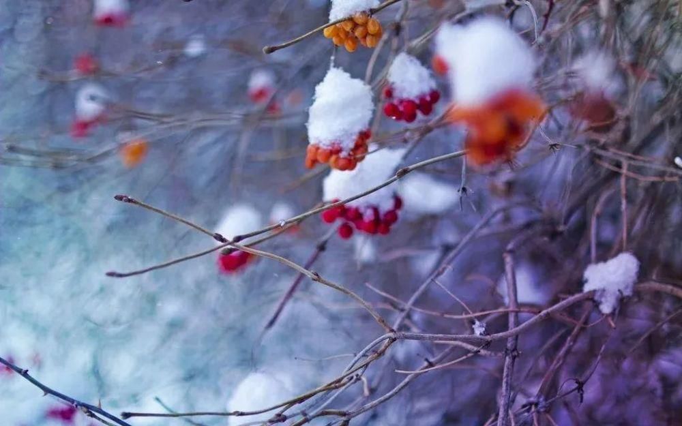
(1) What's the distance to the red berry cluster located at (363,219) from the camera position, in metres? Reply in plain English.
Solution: The red berry cluster located at (363,219) lies at roughly 0.657 metres from the camera.
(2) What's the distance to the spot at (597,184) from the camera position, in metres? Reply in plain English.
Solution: The spot at (597,184) lies at roughly 0.791 metres from the camera.
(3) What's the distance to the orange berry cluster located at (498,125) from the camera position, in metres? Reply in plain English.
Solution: The orange berry cluster located at (498,125) lies at roughly 0.541 metres from the camera.
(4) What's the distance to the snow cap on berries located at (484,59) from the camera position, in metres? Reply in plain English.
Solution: The snow cap on berries located at (484,59) lies at roughly 0.564 metres from the camera.
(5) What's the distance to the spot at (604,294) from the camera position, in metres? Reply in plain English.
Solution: The spot at (604,294) lies at roughly 0.682 metres from the camera.
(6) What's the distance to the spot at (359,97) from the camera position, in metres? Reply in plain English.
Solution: The spot at (359,97) lies at roughly 0.640 metres from the camera.
